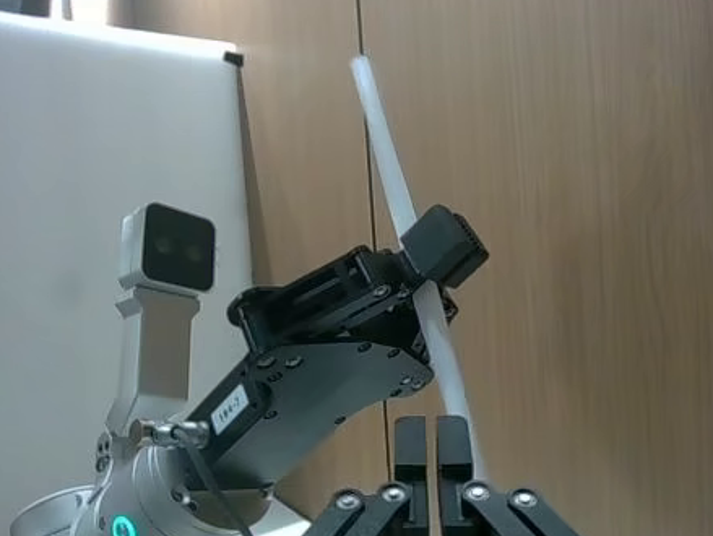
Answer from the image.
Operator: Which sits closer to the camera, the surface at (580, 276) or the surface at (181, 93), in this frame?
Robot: surface at (580, 276)
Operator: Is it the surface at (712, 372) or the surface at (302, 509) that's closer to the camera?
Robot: surface at (712, 372)
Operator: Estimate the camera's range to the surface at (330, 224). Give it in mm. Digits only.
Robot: 747
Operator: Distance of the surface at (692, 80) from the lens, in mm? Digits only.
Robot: 363
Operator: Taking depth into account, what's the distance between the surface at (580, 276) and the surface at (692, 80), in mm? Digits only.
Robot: 145
